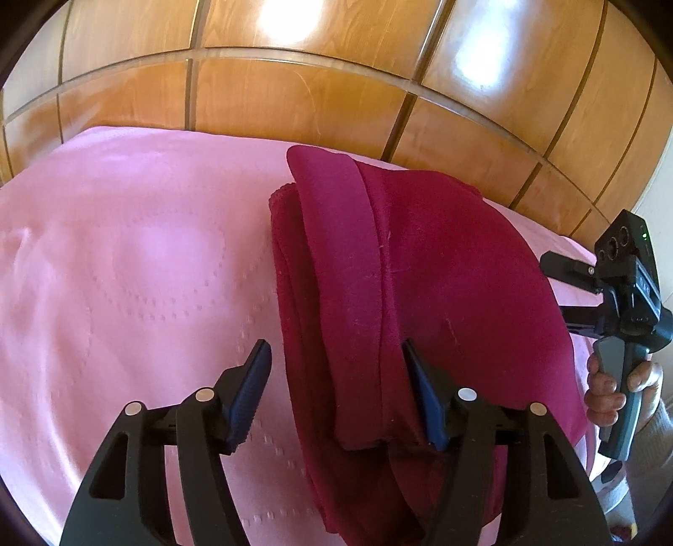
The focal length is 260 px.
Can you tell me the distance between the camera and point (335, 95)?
35.8 centimetres

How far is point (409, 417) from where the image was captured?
0.086 meters

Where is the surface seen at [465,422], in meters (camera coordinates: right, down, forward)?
(0.039, 0.044, 0.063)

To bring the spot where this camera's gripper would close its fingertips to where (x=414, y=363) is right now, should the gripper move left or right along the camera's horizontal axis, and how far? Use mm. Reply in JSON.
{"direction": "right", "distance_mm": 31}

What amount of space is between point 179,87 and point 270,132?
197mm

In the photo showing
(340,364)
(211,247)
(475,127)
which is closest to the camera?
(340,364)

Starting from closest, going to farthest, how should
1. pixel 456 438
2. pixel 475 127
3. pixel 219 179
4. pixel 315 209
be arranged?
pixel 456 438 → pixel 315 209 → pixel 219 179 → pixel 475 127

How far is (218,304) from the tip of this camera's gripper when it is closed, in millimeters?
77

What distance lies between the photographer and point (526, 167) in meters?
0.464

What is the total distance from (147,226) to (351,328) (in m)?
0.188

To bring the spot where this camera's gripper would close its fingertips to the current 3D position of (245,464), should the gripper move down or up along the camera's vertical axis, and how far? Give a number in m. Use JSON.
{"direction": "down", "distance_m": 0.055}

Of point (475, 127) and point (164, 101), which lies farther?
point (475, 127)

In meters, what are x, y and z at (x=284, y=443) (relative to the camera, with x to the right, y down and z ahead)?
(-0.027, 0.083, 0.110)

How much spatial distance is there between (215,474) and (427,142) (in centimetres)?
54.0

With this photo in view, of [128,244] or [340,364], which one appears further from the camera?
[128,244]

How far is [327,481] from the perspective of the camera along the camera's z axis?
0.296 feet

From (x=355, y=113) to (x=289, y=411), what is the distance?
17.76 inches

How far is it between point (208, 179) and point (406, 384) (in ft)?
0.866

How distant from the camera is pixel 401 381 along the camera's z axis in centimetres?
9.6

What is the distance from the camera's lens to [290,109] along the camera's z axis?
37.1 cm

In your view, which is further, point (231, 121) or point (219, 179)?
point (231, 121)

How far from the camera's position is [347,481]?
93mm

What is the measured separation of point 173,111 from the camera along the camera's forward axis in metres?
0.319

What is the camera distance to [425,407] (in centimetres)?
8.2

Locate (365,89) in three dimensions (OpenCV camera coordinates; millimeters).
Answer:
(48, -321, 352)

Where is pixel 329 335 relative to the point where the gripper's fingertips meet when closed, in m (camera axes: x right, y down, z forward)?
(-0.003, -0.010, -0.017)

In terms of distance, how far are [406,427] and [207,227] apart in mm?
196
